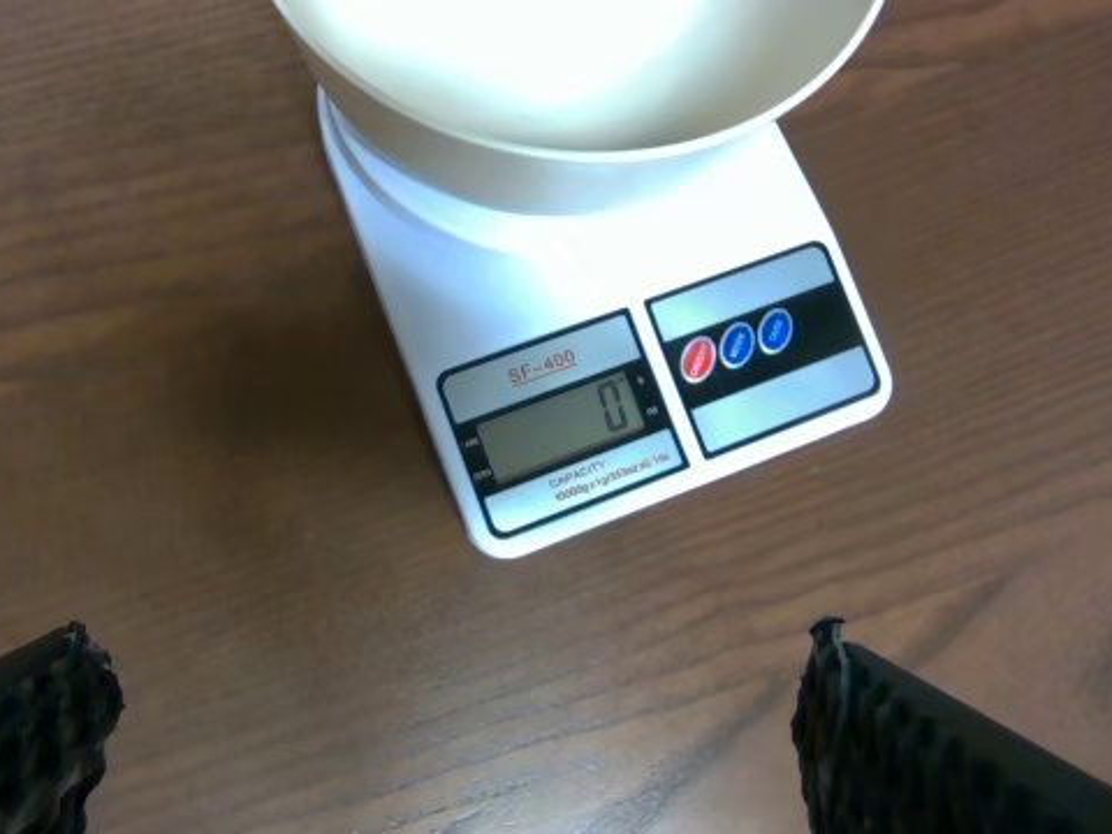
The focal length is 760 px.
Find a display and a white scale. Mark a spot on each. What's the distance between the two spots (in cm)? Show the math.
Display: pixel (578, 420), depth ~ 24.0 cm
White scale: pixel (638, 344), depth ~ 24.4 cm
Offset in the image plane ~ 3.2 cm
Depth offset = 24.4 - 24.0 = 0.4 cm
Total distance = sqrt(offset in the image plane**2 + depth offset**2) = sqrt(3.2**2 + 0.4**2) = 3.2 cm
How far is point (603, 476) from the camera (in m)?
0.238
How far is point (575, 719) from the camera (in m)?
0.235
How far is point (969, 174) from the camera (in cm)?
28.7
